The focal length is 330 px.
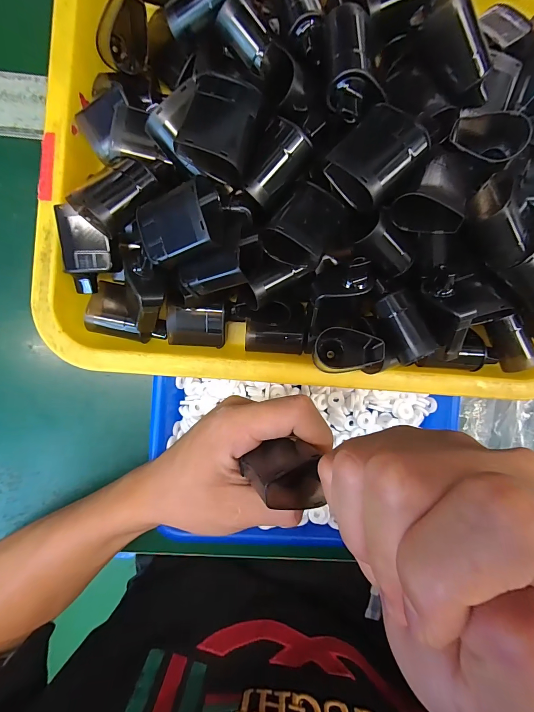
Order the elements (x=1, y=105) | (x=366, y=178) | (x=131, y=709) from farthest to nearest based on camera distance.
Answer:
(x=1, y=105), (x=131, y=709), (x=366, y=178)

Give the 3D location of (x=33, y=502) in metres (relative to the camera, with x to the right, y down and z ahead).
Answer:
(-0.199, 0.125, 0.280)

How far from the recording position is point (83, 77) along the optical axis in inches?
8.91

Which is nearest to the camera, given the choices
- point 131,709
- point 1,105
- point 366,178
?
point 366,178

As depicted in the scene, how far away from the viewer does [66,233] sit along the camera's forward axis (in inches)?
8.48

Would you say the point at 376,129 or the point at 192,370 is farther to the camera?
the point at 192,370

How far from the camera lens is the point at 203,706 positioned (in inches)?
8.45

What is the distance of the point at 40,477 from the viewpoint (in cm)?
28.1

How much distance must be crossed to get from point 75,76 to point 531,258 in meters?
0.313

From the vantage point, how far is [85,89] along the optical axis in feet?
0.749

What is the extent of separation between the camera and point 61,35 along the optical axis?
0.714 feet

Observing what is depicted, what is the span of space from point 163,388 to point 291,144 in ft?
0.618

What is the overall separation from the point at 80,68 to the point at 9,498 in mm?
334

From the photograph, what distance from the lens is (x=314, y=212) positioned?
0.595 feet

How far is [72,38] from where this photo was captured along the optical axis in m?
0.219

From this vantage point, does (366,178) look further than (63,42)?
No

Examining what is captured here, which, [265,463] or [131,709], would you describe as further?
[131,709]

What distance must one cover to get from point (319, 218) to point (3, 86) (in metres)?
0.307

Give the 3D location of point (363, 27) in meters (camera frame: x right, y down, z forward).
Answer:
(0.051, -0.175, 0.175)

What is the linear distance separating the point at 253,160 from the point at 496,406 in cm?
27.5

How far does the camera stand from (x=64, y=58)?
0.714ft

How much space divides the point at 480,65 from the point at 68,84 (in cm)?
25.0

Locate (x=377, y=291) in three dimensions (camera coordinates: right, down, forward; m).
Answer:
(0.069, -0.040, 0.205)
